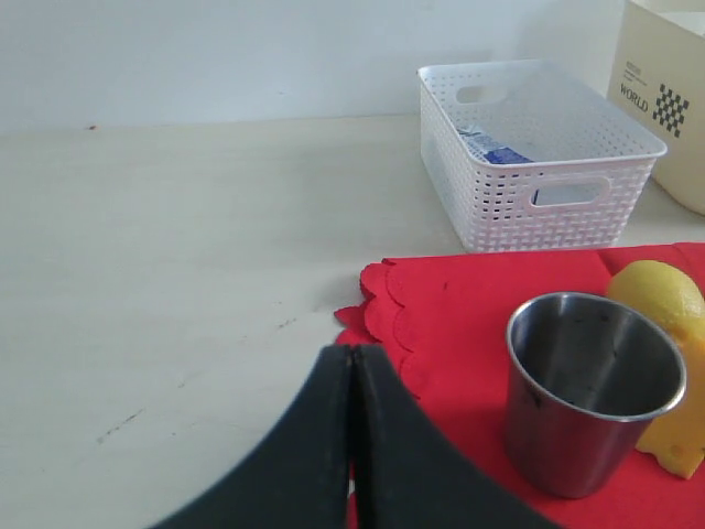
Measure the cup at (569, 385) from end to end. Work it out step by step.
True span ≈ 9.8 cm
Edge pixels: (508, 454), (637, 312)
Span in the image = sqrt((637 - 508)^2 + (454 - 312)^2) = 192 px
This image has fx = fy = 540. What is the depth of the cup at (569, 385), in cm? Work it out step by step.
Depth = focal length * true span / span in the image = 540 * 9.8 / 192 = 27.6 cm
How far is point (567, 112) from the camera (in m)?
0.524
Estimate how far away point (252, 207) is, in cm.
50.6
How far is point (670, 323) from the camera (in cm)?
31.4
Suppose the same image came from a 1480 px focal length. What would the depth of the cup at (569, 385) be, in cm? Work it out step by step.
Depth = focal length * true span / span in the image = 1480 * 9.8 / 192 = 75.5 cm
